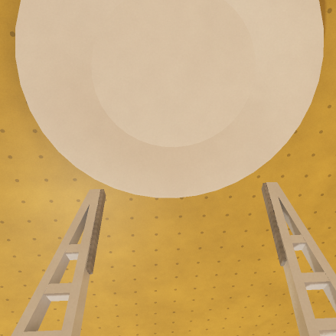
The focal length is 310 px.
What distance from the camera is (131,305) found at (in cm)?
41.2

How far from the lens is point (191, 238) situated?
349 millimetres

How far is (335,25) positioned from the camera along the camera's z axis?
8.99 inches

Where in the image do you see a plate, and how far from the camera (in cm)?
(169, 77), 24.0 cm

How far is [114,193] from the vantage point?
1.004 feet

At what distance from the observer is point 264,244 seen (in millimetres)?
363

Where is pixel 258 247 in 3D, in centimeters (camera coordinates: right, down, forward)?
(10.8, 9.4, 36.5)

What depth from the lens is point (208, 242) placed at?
354 millimetres

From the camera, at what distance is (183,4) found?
213mm

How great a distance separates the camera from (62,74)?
0.751 feet
